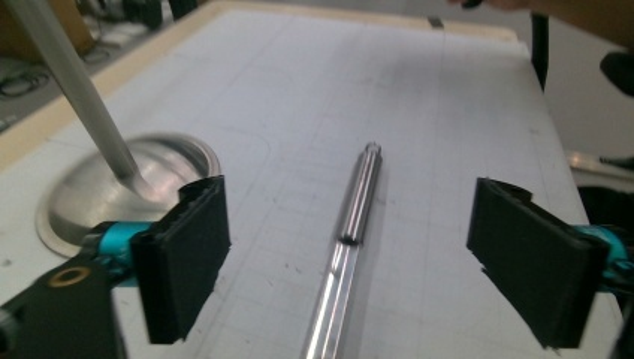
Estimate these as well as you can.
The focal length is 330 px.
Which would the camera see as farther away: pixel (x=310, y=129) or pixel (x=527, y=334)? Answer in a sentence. Pixel (x=310, y=129) is more distant.
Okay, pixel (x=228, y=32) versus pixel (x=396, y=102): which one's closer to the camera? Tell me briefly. Pixel (x=396, y=102), I think.
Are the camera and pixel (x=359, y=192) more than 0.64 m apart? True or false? false
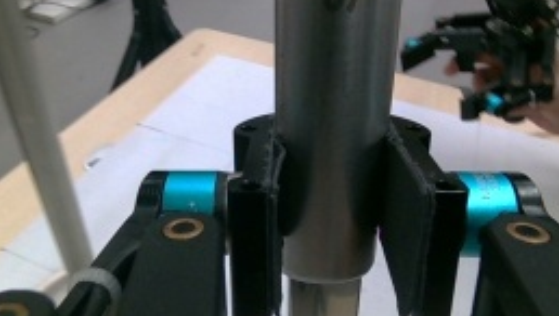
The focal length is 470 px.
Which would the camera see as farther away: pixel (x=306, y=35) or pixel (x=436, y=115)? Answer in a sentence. Pixel (x=436, y=115) is more distant.
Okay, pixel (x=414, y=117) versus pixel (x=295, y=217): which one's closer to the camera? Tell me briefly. Pixel (x=295, y=217), I think.
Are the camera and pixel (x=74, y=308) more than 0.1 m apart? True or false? false
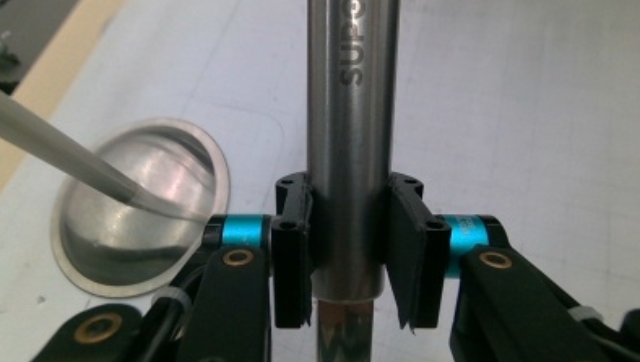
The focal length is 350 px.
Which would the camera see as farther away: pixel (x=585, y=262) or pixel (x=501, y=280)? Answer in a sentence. Pixel (x=585, y=262) is more distant.
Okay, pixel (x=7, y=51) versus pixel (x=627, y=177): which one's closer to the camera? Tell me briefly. Pixel (x=627, y=177), I think.
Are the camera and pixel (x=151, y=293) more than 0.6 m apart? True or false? false
